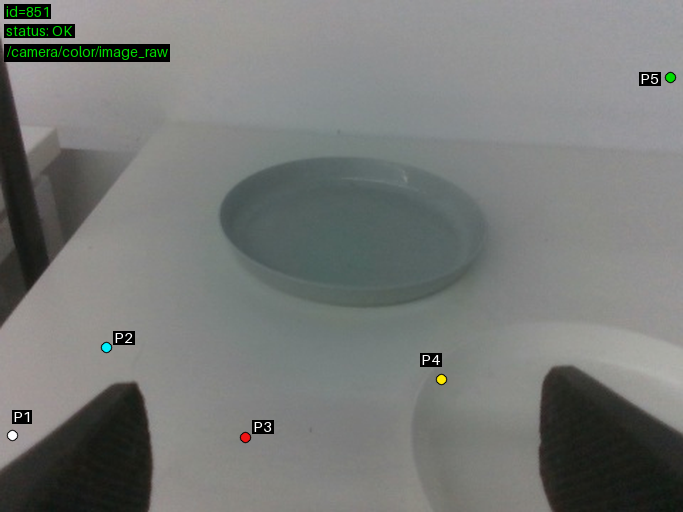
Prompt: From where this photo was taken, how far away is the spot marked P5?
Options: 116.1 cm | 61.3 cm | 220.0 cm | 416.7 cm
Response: 61.3 cm

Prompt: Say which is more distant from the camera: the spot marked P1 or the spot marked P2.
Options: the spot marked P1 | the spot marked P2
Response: the spot marked P2

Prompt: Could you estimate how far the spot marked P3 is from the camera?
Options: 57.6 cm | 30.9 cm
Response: 30.9 cm

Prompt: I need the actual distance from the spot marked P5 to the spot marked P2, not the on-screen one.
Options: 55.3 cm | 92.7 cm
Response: 55.3 cm

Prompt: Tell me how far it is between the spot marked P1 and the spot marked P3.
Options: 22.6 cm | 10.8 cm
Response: 10.8 cm

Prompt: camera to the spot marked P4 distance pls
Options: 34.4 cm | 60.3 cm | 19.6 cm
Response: 34.4 cm

